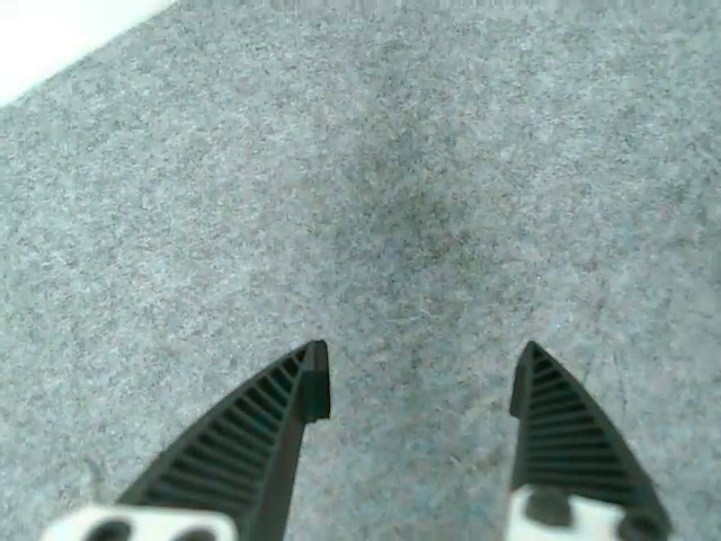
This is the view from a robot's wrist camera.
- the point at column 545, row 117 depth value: 10.4 in.
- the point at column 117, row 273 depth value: 10.4 in.
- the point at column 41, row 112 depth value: 11.3 in.
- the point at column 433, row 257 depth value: 9.9 in.
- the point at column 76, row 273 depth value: 10.4 in.
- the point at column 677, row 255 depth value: 9.6 in.
